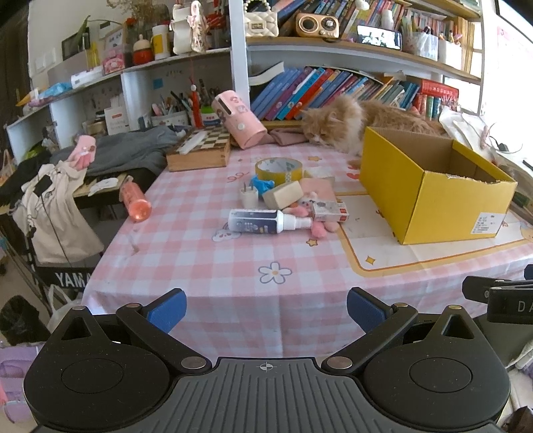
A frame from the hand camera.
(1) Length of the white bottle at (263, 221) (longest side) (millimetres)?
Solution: Around 116 mm
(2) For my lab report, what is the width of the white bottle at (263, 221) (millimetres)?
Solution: Around 33 mm
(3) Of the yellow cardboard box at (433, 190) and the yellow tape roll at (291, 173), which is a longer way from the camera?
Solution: The yellow tape roll
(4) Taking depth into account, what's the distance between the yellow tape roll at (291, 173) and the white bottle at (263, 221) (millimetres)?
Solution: Around 135 mm
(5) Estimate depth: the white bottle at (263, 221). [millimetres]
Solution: Around 339 mm
